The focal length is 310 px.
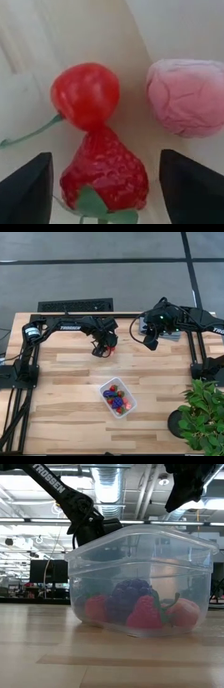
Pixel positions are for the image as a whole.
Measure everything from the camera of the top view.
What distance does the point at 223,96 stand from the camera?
0.340 feet

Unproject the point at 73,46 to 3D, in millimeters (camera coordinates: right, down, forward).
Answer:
(-16, -27, 123)

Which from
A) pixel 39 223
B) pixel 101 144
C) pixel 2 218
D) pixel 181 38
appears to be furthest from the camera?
pixel 181 38

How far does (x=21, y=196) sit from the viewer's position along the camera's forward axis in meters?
0.07

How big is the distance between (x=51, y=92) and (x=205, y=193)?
6.0cm

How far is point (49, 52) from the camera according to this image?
0.12 meters

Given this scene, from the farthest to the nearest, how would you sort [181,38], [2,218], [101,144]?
[181,38]
[101,144]
[2,218]

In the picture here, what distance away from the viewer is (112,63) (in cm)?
12.4

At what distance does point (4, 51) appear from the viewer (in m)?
0.12

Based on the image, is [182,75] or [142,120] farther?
[142,120]

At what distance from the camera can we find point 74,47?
4.85 inches

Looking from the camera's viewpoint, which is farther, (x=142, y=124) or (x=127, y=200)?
(x=142, y=124)

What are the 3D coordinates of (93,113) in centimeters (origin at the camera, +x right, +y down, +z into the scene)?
(-0.7, 0.0, 10.5)

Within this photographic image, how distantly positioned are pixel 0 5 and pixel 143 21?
5.9cm

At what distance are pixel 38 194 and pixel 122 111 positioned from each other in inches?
2.15

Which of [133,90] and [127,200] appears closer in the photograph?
[127,200]

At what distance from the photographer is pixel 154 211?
4.98 inches

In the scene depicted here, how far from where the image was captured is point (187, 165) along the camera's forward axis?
0.09 meters

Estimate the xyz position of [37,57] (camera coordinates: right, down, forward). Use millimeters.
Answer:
(-31, -22, 123)

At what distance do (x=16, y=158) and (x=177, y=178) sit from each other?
68 mm

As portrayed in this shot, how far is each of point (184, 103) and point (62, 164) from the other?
5.5 centimetres

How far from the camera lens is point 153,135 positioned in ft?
0.41
